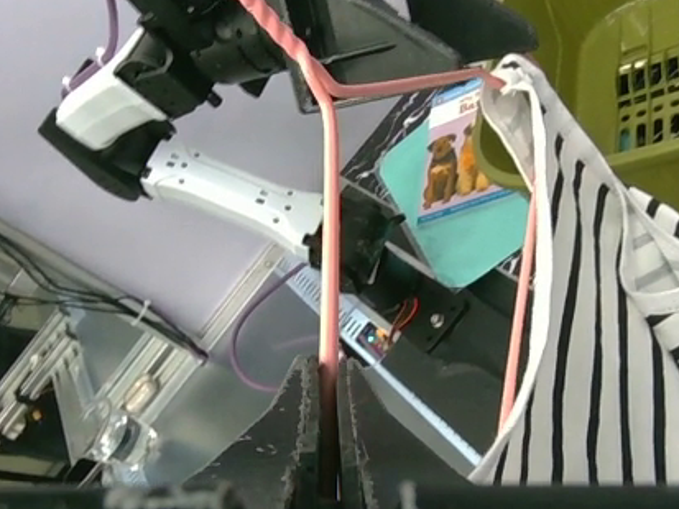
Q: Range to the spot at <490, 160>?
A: about 54.0 centimetres
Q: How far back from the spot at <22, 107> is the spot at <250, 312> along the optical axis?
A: about 16.6 centimetres
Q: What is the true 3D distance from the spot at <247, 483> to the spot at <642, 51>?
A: about 74.0 centimetres
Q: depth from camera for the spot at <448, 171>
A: about 81.5 centimetres
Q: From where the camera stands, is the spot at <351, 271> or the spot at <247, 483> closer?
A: the spot at <247, 483>
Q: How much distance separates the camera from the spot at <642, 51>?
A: about 68.8 centimetres
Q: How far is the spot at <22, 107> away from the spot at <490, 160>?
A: about 56.6 centimetres
